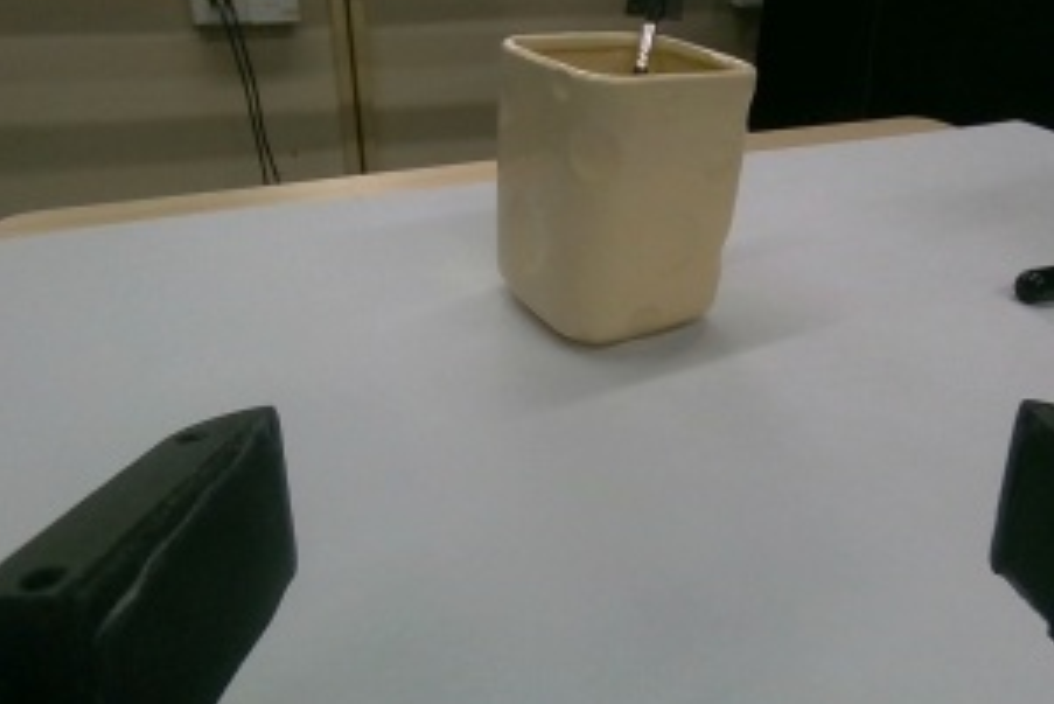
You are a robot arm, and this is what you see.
**From this photo, how wide is the cup?**
9.5 cm.

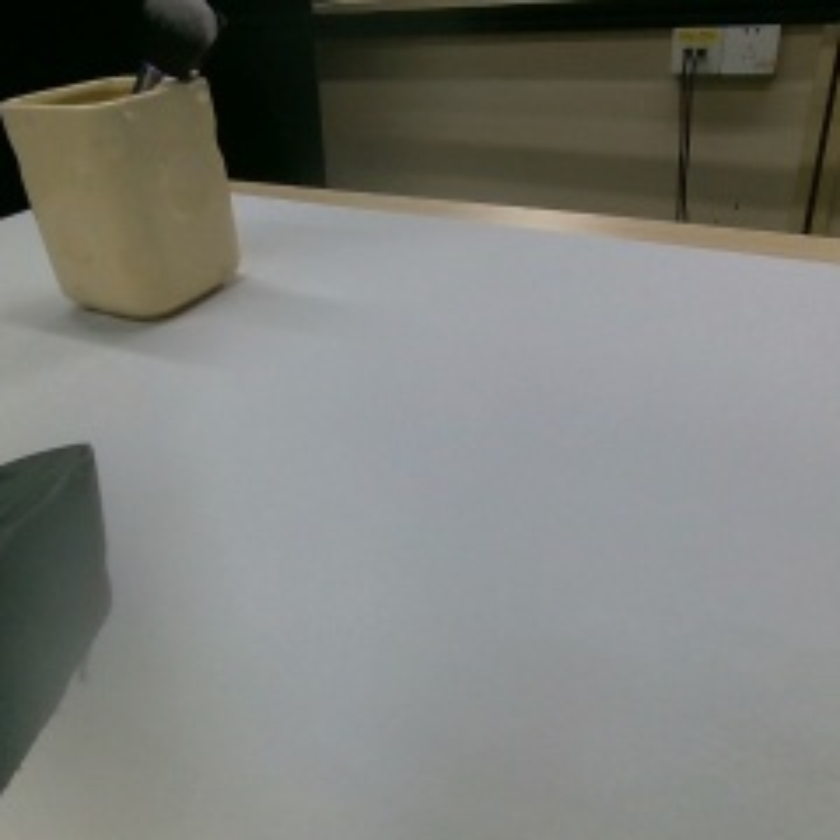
**From this photo, how wide is the cream square cup?**
10.0 cm.

